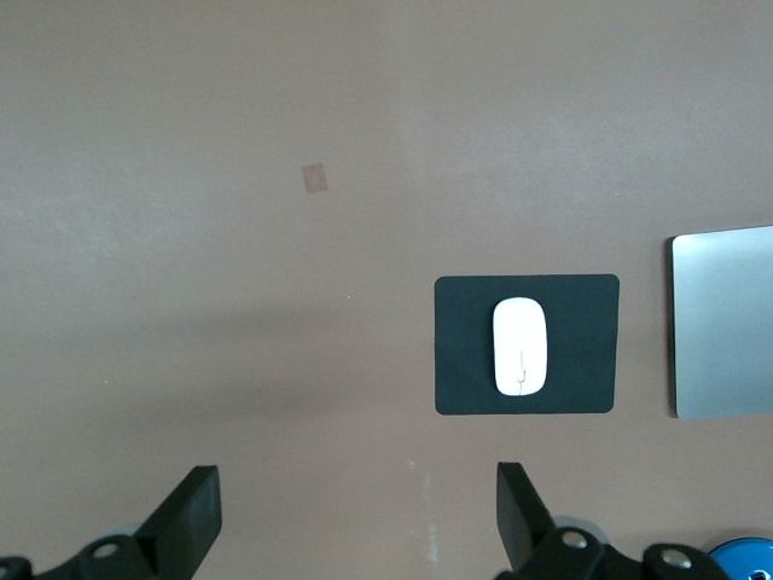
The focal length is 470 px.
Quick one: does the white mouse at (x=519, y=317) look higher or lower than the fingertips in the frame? Higher.
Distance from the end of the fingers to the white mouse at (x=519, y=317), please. Roughly 38.4 cm.
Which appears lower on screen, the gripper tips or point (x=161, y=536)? Point (x=161, y=536).
